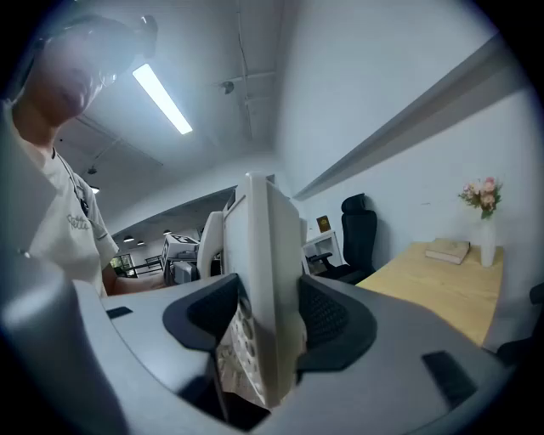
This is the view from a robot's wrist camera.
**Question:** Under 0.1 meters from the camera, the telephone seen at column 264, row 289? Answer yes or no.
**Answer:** Yes

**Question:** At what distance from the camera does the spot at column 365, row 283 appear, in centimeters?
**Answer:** Approximately 48.7 centimeters

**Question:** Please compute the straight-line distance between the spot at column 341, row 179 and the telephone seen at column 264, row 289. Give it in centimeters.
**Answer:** Approximately 150.9 centimeters

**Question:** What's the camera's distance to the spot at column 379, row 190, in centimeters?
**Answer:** Approximately 84.0 centimeters

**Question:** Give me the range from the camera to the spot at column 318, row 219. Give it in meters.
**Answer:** Approximately 1.881 meters

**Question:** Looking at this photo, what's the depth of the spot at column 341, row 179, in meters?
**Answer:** Approximately 1.292 meters

